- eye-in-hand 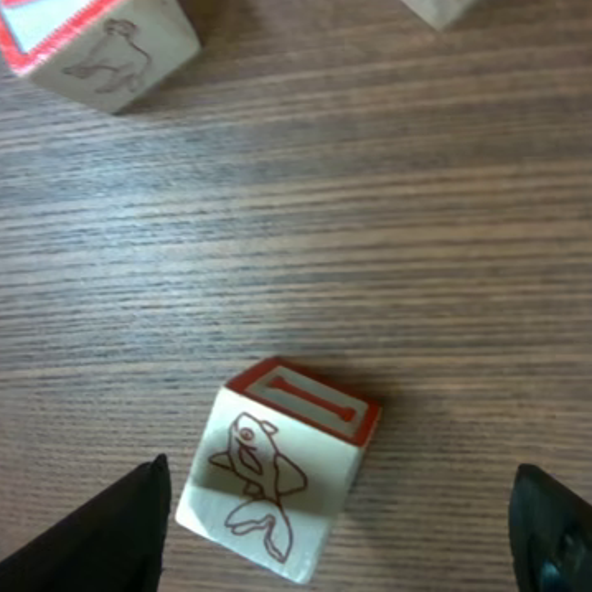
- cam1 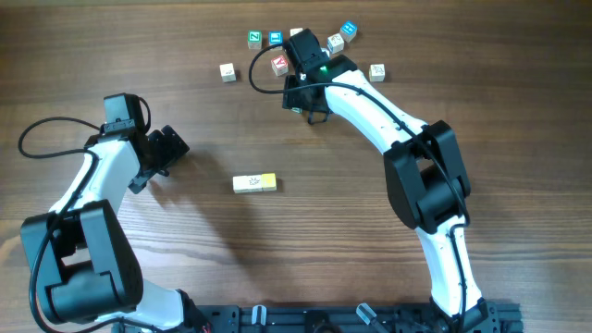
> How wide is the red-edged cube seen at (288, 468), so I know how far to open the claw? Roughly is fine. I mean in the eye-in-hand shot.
3 cm
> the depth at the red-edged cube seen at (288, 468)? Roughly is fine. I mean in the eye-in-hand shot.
10 cm
